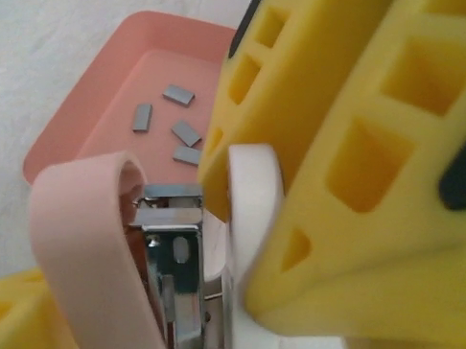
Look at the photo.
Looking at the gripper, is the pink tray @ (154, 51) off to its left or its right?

Left!

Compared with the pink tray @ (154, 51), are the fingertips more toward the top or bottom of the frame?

Bottom

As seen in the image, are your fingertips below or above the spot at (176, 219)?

Below

